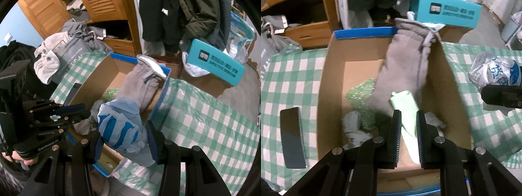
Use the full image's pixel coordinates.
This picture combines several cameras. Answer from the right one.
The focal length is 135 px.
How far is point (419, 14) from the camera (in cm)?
51.0
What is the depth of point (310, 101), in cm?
27.6
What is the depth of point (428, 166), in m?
0.066
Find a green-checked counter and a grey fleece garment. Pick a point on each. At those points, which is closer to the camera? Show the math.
Green-checked counter: pixel (491, 124), depth ≈ 31.9 cm
Grey fleece garment: pixel (405, 67), depth ≈ 25.1 cm
Compare the depths: 25.1 < 31.9
Closer to the camera: grey fleece garment
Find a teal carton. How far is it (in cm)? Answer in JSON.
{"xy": [449, 11], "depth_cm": 52.3}
